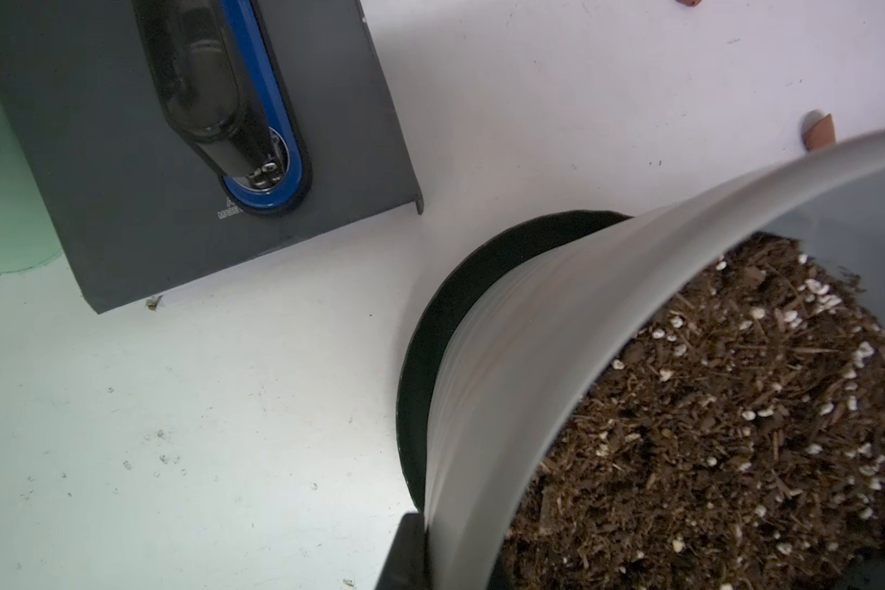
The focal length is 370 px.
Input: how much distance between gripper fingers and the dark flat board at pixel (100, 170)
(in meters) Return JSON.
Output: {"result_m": 0.216}
